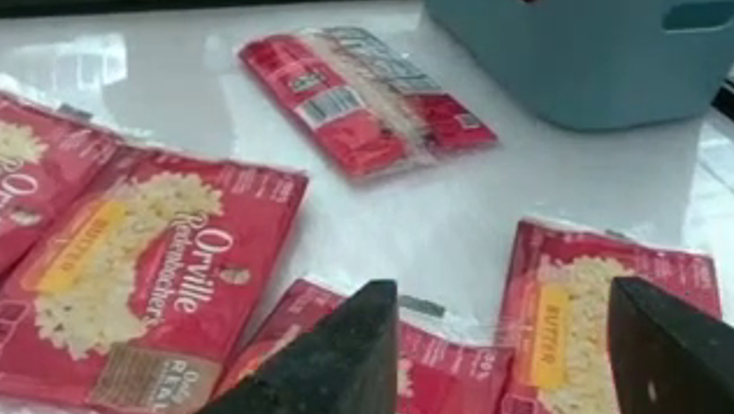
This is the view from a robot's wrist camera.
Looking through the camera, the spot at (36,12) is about 54.6cm away.
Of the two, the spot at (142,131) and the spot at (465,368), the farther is the spot at (142,131).
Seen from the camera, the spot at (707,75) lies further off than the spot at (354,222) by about 7.8cm.
